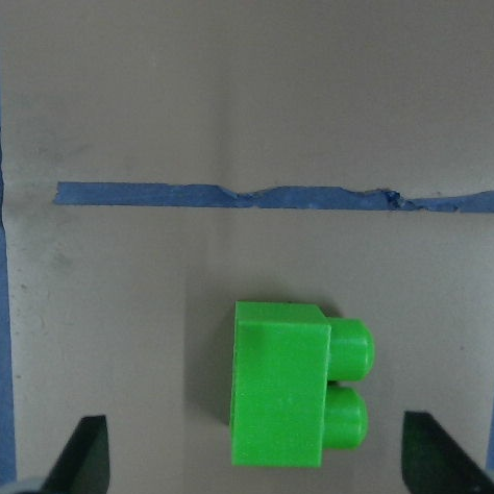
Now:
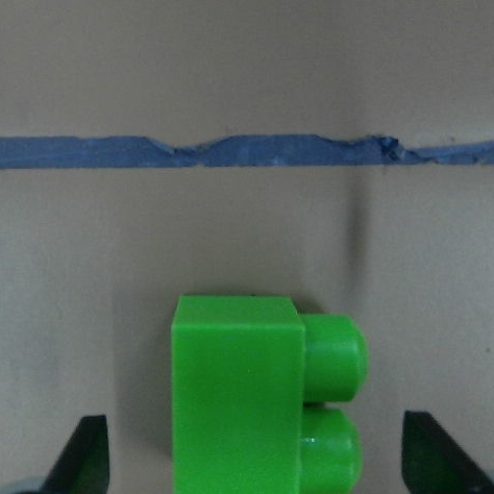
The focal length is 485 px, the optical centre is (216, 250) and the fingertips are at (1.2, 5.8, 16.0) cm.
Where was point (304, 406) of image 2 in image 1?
[327, 385]
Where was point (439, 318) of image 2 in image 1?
[426, 323]
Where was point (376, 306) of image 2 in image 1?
[381, 313]
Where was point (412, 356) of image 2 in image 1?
[405, 351]
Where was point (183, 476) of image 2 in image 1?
[240, 433]
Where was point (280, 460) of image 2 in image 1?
[309, 424]
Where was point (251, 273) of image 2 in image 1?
[289, 285]
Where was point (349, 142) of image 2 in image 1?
[364, 193]
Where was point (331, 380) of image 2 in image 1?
[347, 366]
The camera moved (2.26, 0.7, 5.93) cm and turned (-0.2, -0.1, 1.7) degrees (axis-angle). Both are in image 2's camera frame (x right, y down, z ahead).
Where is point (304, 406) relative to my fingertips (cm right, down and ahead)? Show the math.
Same point in image 1: (327, 385)
Lens distortion: small
With the camera's turn undone = (327, 385) rotated by (0.2, 0.1, -1.7) degrees = (332, 380)
Shift in x = 332 - 304 = 28 px
Pixels from centre = 332 - 216 = 116 px
Depth = (focal length * move right - pixels from centre * move ahead) / shift = (485 * 2.26 - 116 * 5.93) / 28 = (1096.1 - 687.88) / 28 = 408.22 / 28 = 14.6 cm
Right of the camera = (x - centre x) * depth / focal length = (304 - 216) * 14.6 / 485 = 2.6 cm
Down from the camera = (y - centre y) * depth / focal length = (406 - 250) * 14.6 / 485 = 4.7 cm
Offset = (right, down, depth) - fingertips = (2.6, 4.7, 14.6) - (1.2, 5.8, 16.0) = (1.4, -1.1, -1.4) cm
Between the fingers? maybe
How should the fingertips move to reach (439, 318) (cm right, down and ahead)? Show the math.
Same point in image 1: (426, 323)
Lens distortion: small
With the camera's turn undone = (426, 323) rotated by (0.2, 0.1, -1.7) degrees = (429, 315)
Shift in x = 429 - 439 = -10 px
Pixels from centre = 429 - 216 = 213 px
Depth = (focal length * move right - pixels from centre * move ahead) / shift = (485 * 2.26 - 213 * 5.93) / (-10) = (1096.1 - 1263.09) / (-10) = -166.99 / (-10) = 16.7 cm
Right of the camera = (x - centre x) * depth / focal length = (439 - 216) * 16.7 / 485 = 7.7 cm
Down from the camera = (y - centre y) * depth / focal length = (318 - 250) * 16.7 / 485 = 2.3 cm
Offset = (right, down, depth) - fingertips = (7.7, 2.3, 16.7) - (1.2, 5.8, 16.0) = (6.5, -3.5, 0.7) cm
Between the fingers? no
